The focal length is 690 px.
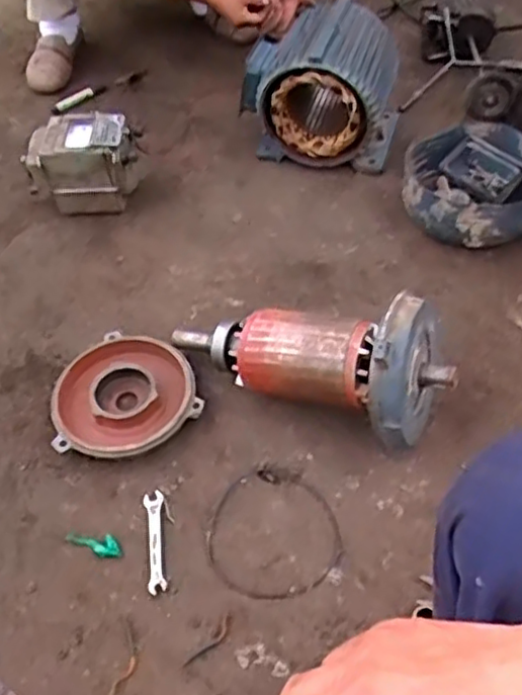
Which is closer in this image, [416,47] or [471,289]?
[471,289]

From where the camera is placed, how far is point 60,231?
1147 millimetres

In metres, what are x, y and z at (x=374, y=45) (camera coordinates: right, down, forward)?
(0.188, -0.500, 1.121)

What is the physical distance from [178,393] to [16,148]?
71.8cm

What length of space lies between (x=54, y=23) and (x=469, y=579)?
1.452 meters

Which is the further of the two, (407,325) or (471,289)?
(471,289)

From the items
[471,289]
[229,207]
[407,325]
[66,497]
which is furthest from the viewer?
[229,207]

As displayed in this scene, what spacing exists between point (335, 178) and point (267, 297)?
28.5cm

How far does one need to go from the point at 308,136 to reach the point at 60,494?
0.706 m

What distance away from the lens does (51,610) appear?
753mm

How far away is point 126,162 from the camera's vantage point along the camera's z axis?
107.5 centimetres

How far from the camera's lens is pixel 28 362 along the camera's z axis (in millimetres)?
958

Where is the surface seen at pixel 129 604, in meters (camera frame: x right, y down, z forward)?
(-0.141, 0.276, 0.753)

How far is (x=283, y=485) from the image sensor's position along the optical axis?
831 millimetres

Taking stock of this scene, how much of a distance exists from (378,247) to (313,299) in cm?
13.9

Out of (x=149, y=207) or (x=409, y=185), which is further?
(x=149, y=207)

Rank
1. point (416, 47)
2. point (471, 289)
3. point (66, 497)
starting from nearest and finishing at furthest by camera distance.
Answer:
point (66, 497), point (471, 289), point (416, 47)

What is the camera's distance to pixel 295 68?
104.6 cm

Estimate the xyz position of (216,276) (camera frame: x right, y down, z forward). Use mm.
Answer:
(-67, -108, 1049)

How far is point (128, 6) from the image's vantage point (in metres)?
1.464

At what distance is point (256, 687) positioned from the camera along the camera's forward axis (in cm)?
69.3

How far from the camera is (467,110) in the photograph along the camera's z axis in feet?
4.083

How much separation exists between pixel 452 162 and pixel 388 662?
0.970 m
